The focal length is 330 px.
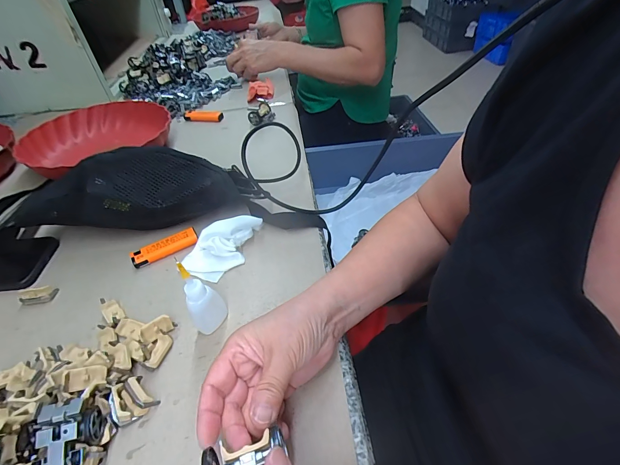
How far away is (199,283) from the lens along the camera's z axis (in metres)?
0.298

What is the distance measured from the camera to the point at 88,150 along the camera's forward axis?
660 mm

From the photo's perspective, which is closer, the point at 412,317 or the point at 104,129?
the point at 412,317

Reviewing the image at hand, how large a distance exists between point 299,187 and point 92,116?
1.604 feet

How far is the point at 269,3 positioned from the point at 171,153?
5.867ft

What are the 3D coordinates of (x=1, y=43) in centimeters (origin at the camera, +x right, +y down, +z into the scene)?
(-66.1, -40.5, 69.6)

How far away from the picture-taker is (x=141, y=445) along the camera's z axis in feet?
0.868

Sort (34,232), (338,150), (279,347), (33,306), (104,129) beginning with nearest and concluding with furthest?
(279,347) < (33,306) < (34,232) < (104,129) < (338,150)

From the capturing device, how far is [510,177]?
0.199 meters

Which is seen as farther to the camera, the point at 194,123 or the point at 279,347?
the point at 194,123

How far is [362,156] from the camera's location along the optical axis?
84.9 cm

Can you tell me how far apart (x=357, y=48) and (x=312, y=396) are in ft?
2.358

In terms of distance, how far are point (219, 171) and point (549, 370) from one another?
1.261 ft

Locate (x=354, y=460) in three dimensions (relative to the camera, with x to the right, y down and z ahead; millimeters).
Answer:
(33, 171, 245)

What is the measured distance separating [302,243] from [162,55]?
2.701ft

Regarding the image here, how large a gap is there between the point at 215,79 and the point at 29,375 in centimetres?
73.3

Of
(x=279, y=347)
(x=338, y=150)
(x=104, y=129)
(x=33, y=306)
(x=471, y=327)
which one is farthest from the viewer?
(x=338, y=150)

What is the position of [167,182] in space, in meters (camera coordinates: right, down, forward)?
(-0.178, -0.062, 0.408)

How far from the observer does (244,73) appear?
0.788m

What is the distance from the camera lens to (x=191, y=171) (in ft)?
1.373

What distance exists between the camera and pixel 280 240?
1.356 ft

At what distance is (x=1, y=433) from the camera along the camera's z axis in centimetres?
25.7
